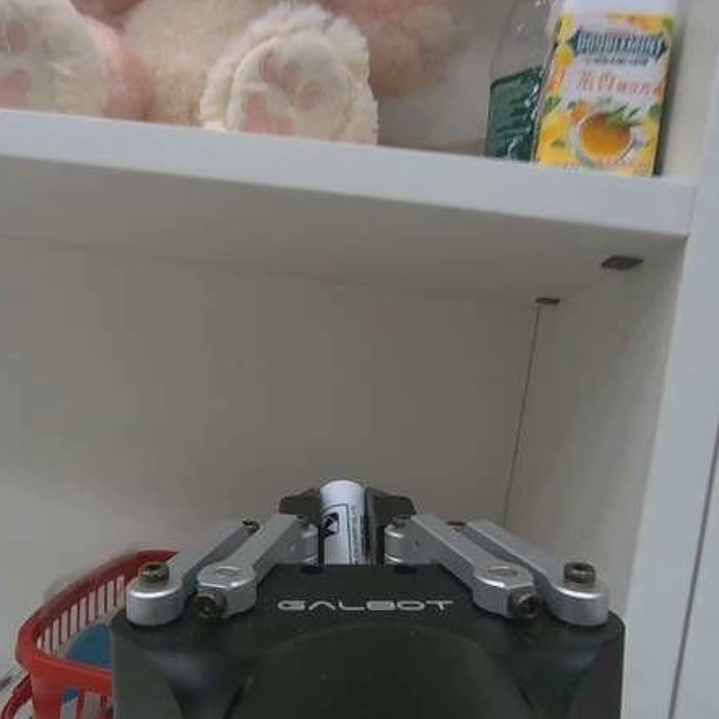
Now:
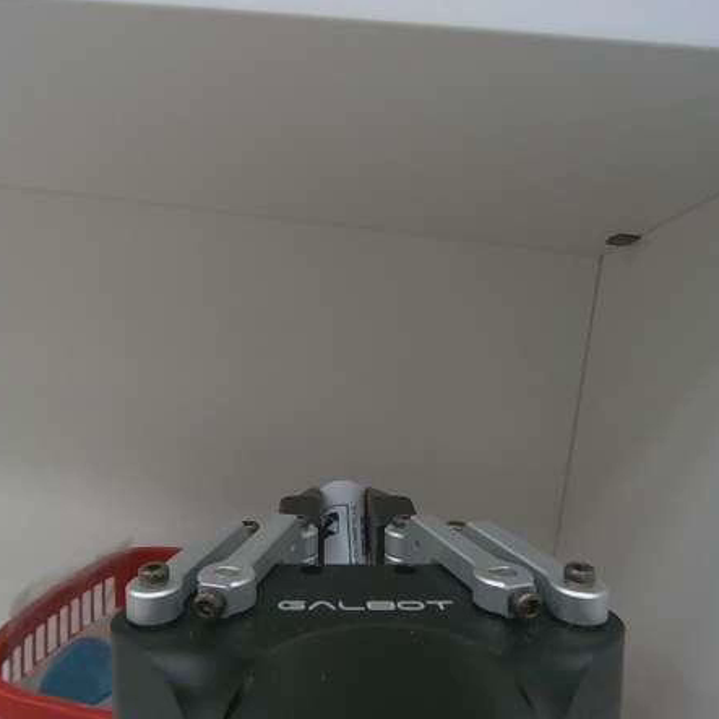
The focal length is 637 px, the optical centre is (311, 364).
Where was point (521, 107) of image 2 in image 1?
[428, 231]
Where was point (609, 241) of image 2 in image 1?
[537, 300]
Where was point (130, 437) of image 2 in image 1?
[139, 455]
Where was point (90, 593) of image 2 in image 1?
[103, 587]
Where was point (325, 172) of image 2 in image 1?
[297, 251]
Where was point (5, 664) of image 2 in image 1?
[39, 639]
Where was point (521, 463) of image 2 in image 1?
[470, 482]
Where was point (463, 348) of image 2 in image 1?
[421, 383]
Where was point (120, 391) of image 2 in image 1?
[131, 416]
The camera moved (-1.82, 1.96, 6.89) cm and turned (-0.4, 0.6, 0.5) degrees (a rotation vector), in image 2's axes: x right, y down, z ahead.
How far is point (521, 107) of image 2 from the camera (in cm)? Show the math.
Same point in image 1: (428, 231)
Lens distortion: small
With the camera's turn undone = (428, 231) rotated by (0.4, -0.6, -0.5) degrees = (420, 226)
Parallax in y = 226 − 107 = 119 px
Pixels from centre = 226 − 364 = -138 px
Depth = (focal length × move down − pixels from centre × move ahead) ÷ parallax = (637 × 1.96 − (-138) × 6.89) ÷ 119 = (1248.52 − (-950.82)) ÷ 119 = 2199.34 ÷ 119 = 18.5 cm
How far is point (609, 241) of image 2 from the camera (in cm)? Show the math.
Same point in image 1: (537, 300)
Lens distortion: small
With the camera's turn undone = (537, 300) rotated by (0.4, -0.6, -0.5) degrees = (529, 294)
Parallax in x = 529 − 609 = -80 px
Pixels from centre = 529 − 311 = 218 px
Depth = (focal length × move right − pixels from centre × move ahead) ÷ parallax = (637 × (-1.82) − 218 × 6.89) ÷ (-80) = (-1159.34 − 1502.02) ÷ (-80) = -2661.36 ÷ (-80) = 33.3 cm
